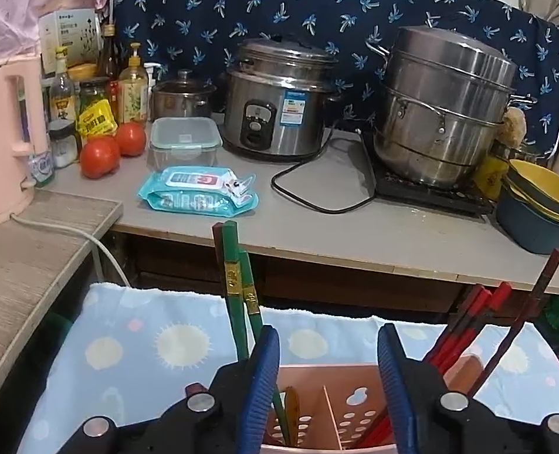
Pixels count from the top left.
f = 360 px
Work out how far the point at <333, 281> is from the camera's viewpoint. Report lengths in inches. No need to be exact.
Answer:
About 27 in.
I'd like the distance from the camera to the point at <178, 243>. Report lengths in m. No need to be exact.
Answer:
About 0.68 m.
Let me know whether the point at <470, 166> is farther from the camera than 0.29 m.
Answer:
Yes.
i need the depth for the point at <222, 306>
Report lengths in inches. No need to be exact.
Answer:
About 18 in.
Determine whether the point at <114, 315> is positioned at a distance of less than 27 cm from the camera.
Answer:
No.
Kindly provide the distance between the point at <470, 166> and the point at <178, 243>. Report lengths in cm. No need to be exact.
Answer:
About 62 cm.
